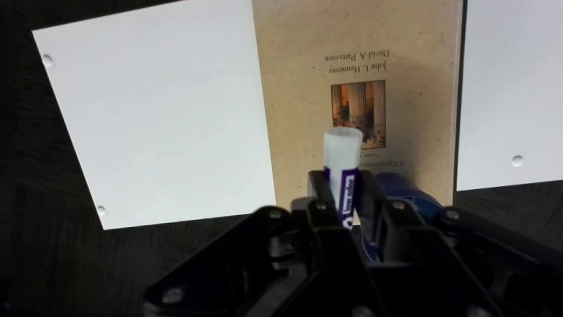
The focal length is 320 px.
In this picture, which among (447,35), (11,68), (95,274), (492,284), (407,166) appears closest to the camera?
(492,284)

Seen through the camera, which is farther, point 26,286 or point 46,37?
point 26,286

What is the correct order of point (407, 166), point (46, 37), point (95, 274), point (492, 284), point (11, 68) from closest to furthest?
point (492, 284), point (407, 166), point (46, 37), point (11, 68), point (95, 274)

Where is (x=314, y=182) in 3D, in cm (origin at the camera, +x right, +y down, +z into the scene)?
(1.5, 1.1, 15.5)

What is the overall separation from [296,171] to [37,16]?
1.138 m

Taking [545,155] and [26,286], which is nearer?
[545,155]

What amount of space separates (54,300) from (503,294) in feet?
5.739

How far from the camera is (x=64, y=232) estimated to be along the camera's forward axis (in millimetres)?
1259

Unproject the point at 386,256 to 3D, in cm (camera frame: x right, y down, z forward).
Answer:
(4.0, 3.8, 12.5)

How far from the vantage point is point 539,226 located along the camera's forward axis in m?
1.088

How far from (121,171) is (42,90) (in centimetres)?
86.9

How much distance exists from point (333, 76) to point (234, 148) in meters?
0.188

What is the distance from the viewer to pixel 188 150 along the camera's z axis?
1.489 feet

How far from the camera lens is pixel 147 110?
1.447ft

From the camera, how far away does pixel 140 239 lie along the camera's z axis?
4.066ft

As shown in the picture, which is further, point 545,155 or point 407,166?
point 545,155

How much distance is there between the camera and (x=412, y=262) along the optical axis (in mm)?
94

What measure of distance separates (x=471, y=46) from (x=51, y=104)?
1234 mm

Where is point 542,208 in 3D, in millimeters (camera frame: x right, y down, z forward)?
(859, 163, 1067)

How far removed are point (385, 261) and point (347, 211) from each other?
4.4cm

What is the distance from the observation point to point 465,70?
0.391 m

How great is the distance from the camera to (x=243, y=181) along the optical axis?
1.508 feet

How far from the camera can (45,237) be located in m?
1.275
